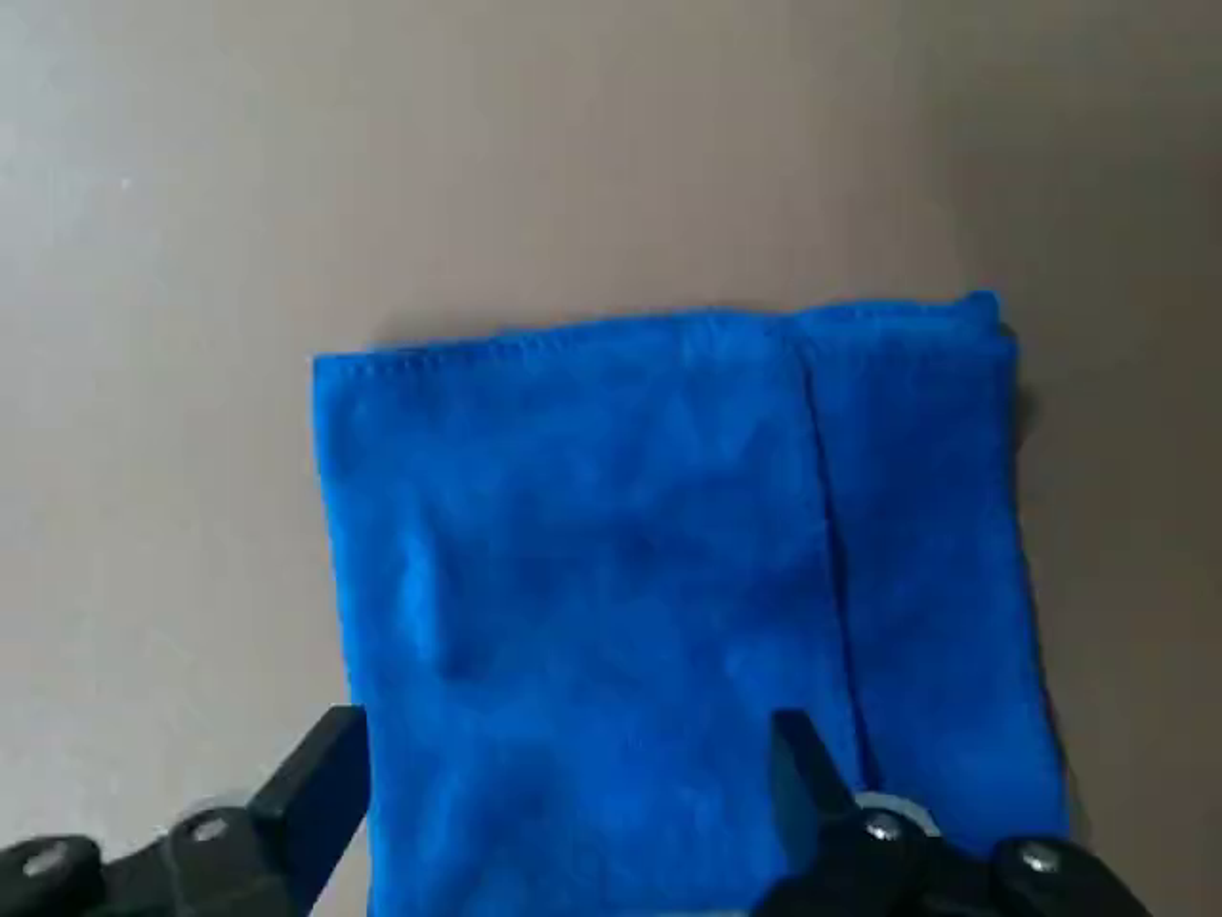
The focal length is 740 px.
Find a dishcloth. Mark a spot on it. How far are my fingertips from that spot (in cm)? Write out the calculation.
Where the fingertips would meet: at (573, 720), depth: about 15.6 cm
Dishcloth: at (613, 593), depth: about 17.4 cm
Forward = object depth - fingertip depth = 17.4 - 15.6 = 1.8 cm
Right of the fingertips: about 0.9 cm
Down from the fingertips: about -2.4 cm
Total distance = sqrt(forward^2 + right^2 + down^2) = sqrt(1.8^2 + 0.9^2 + (-2.4)^2) = 3.1 cm
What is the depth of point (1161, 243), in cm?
20.2
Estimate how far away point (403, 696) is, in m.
0.168
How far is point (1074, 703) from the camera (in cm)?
19.1
